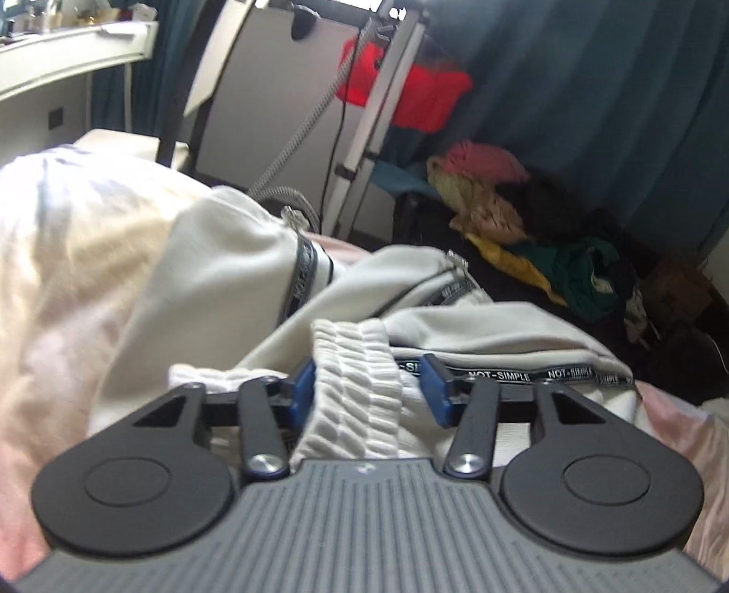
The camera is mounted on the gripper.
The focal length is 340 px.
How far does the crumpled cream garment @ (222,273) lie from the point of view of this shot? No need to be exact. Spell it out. Two hundred five millimetres.
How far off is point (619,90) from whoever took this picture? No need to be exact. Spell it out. Eight hundred thirty-four millimetres.
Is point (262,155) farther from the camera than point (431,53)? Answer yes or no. Yes.
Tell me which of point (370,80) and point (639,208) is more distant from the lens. Point (639,208).
